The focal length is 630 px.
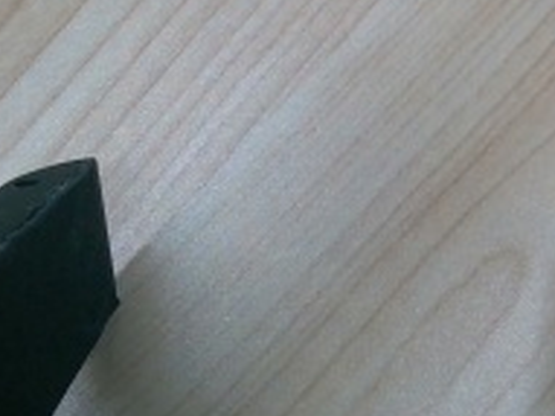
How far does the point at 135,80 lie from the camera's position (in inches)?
4.66

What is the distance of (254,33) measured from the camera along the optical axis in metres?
0.121

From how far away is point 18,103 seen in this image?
4.64 inches

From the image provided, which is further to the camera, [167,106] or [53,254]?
[167,106]

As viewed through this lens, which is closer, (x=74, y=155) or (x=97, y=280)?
(x=97, y=280)

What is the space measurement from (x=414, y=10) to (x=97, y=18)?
0.061 metres

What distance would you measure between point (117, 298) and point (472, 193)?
6.2cm

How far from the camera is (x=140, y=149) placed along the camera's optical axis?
11.3 centimetres

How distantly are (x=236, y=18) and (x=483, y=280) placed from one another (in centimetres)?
6.7

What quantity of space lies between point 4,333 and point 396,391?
2.19 inches

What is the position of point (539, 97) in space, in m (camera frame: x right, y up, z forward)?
(0.048, 0.020, 0.112)

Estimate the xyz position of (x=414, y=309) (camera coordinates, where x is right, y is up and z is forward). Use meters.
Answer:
(0.022, -0.016, 0.099)

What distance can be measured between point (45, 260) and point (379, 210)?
0.054 metres

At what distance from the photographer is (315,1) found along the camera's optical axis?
12.3 cm

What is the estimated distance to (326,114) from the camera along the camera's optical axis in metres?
0.113

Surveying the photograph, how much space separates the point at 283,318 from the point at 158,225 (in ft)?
0.087

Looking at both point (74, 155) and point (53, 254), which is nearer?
point (53, 254)

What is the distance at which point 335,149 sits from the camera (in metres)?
0.111

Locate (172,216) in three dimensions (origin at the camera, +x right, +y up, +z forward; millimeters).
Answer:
(-17, -2, 108)

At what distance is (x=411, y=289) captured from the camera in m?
0.100

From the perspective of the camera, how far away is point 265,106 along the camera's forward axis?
115 mm
